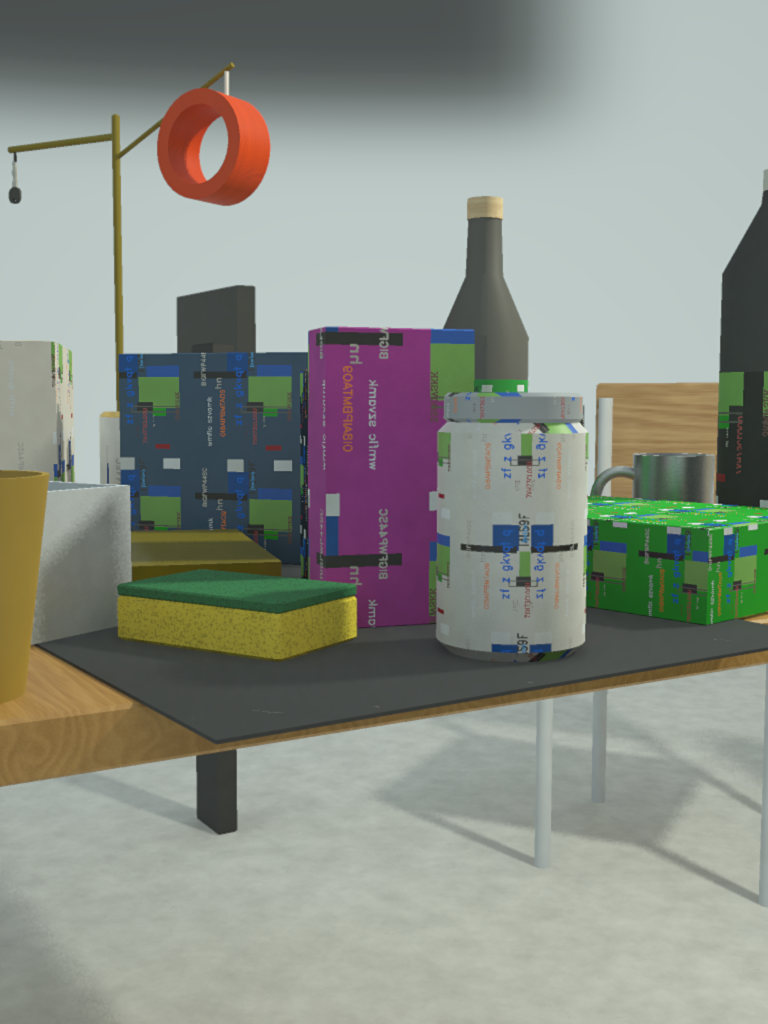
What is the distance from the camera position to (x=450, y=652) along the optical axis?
24.41 inches

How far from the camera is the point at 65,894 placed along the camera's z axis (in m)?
1.97

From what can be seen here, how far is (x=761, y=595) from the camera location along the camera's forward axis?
28.98 inches

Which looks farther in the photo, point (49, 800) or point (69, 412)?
point (49, 800)

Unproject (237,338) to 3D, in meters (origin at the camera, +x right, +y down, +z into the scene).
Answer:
(-0.478, -0.566, 3.901)

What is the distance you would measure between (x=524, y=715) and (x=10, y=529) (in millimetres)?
2710

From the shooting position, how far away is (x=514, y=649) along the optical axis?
59.0 centimetres

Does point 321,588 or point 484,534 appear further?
point 321,588

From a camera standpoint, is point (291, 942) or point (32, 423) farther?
point (291, 942)

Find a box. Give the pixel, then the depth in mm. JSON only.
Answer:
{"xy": [380, 462], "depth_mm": 680}

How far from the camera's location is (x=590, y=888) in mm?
2003

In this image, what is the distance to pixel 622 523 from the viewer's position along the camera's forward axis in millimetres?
735

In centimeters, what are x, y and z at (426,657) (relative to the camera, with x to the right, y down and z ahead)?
(2.2, 7.4, 60.8)

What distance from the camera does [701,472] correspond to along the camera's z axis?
0.99 meters

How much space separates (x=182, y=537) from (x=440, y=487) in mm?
340

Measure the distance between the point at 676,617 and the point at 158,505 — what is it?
45.7 cm

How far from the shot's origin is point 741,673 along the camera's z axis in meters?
3.61

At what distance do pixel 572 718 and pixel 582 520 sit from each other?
256.5cm
